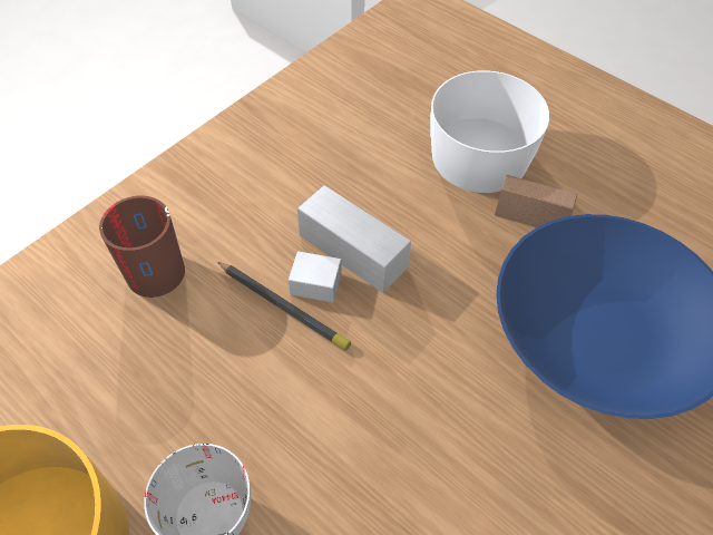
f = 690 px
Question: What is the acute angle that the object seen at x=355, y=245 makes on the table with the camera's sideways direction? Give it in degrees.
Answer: 40

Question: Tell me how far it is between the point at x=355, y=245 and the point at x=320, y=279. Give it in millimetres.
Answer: 41

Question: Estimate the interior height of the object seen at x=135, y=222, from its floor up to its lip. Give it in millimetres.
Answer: 65

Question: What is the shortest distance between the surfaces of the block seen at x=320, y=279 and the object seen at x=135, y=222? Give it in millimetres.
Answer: 97

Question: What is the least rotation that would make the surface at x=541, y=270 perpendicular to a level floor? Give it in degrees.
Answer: 54

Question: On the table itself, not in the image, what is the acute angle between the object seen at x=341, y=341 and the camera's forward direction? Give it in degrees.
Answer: 55

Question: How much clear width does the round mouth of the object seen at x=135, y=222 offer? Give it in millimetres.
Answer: 51

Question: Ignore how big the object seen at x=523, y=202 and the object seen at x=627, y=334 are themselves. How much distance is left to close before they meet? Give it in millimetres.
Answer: 10

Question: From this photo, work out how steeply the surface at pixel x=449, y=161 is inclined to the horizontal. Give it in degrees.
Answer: 83

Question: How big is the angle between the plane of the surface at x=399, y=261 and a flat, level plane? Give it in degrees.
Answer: 89

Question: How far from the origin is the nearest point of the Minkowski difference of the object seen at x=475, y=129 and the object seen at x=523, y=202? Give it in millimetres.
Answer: 7

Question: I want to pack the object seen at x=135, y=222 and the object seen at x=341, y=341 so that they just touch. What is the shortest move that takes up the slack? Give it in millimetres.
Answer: 29

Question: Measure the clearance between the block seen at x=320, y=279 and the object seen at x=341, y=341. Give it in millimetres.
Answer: 8

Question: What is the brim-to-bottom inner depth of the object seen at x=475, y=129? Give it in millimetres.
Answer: 56

